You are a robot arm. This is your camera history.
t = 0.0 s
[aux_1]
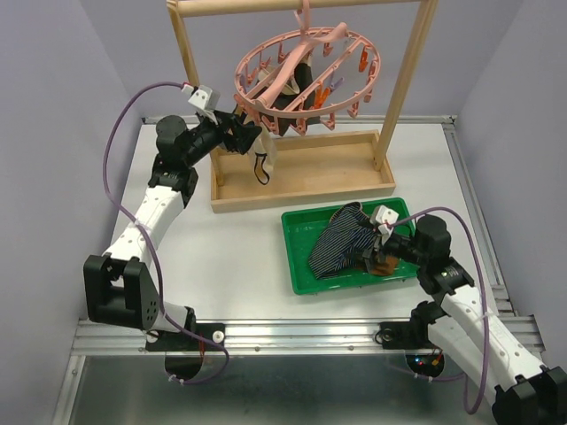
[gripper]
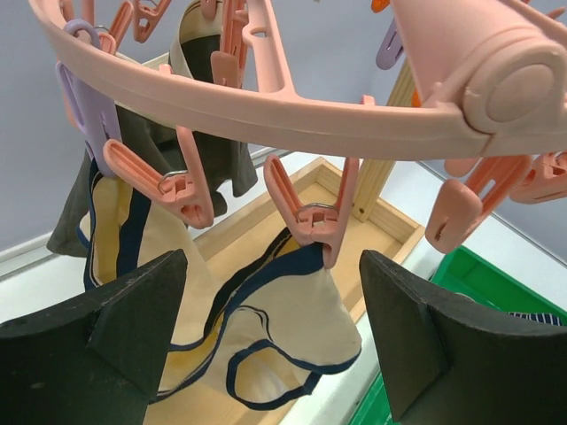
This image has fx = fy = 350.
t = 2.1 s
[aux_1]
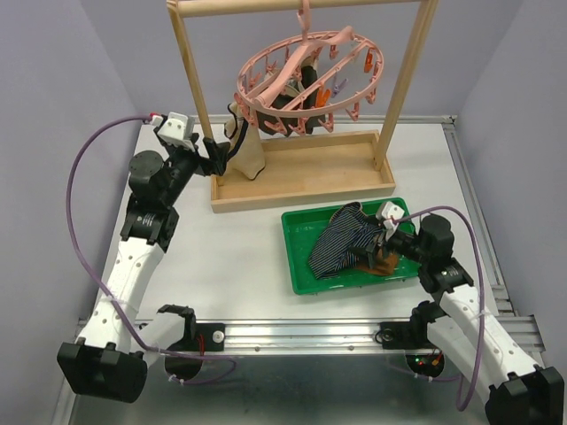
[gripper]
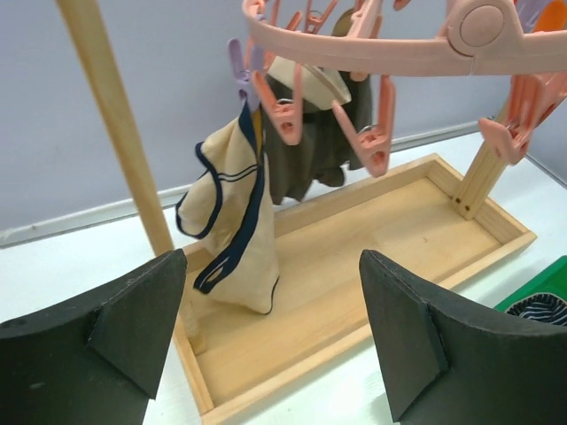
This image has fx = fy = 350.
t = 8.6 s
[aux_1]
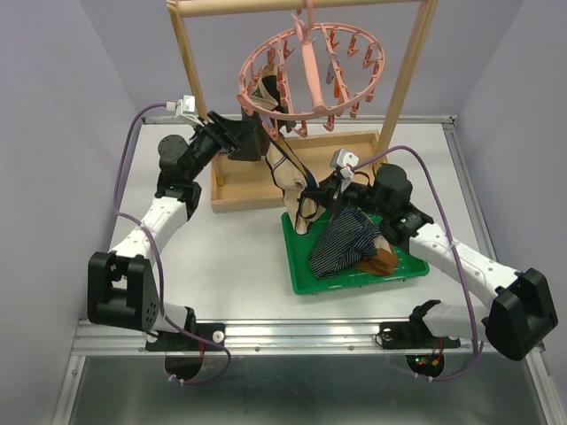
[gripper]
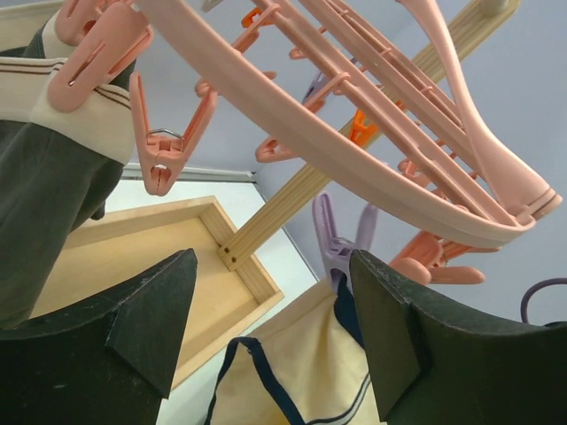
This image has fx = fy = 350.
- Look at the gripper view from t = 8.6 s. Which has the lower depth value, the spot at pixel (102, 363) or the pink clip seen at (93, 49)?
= spot at pixel (102, 363)
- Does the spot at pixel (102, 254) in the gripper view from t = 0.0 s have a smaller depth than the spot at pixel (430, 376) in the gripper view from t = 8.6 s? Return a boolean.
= false
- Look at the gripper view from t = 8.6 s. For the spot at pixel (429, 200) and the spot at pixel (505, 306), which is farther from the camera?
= spot at pixel (505, 306)
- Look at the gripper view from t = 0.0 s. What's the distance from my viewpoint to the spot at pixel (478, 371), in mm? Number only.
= 61
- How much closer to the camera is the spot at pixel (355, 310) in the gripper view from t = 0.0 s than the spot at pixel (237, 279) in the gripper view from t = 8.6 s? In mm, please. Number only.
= 188
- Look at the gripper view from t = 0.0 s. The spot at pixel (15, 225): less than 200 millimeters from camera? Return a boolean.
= false
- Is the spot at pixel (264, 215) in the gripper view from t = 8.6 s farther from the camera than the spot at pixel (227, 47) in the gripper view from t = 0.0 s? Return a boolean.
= true
